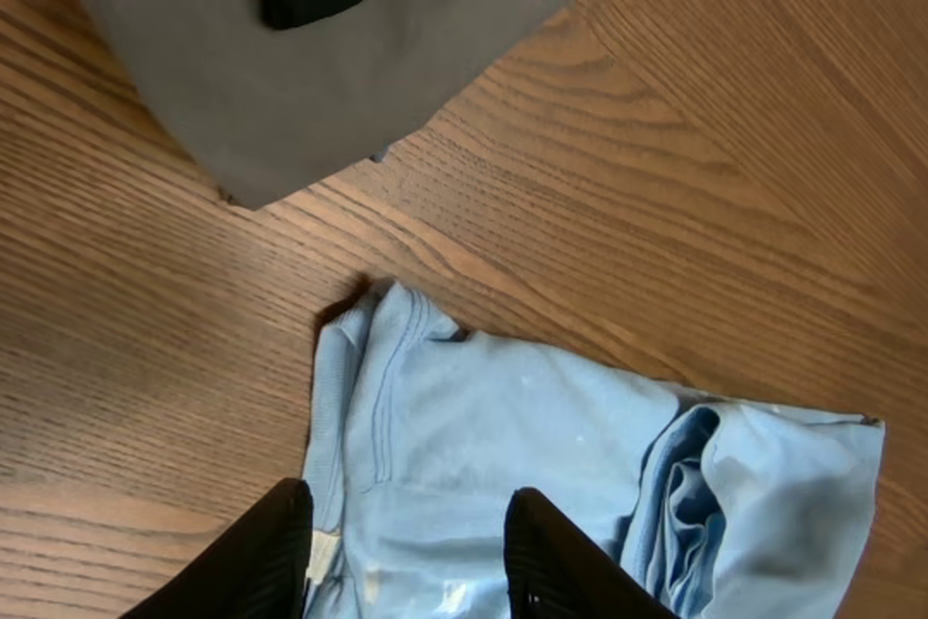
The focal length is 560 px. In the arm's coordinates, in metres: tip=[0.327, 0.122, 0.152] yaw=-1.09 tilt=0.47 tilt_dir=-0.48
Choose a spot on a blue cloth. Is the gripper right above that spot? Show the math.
Blue cloth: at (714, 487)
Going straight down, the gripper lands at: (266, 318)
Error right in the image ≈ 0.269 m
Error up in the image ≈ -0.124 m
Image right, in the arm's axes = (cos(yaw), sin(yaw)) = (cos(-1.09), sin(-1.09)) = (0.462, -0.887)
Image up, in the arm's axes = (-sin(yaw), cos(yaw)) = (0.887, 0.462)
Move = error right × image right + error up × image up = 0.269 × (0.462, -0.887) + (-0.124) × (0.887, 0.462) = (0.014, -0.296) m
Goal = tip + move = (0.327, 0.122) + (0.014, -0.296) = (0.341, -0.174) m
Length of the move = √(0.014² + (-0.296)²) = 0.296 m
Lined up (within 0.02 m)? 0.296 ≥ 0.02, so no
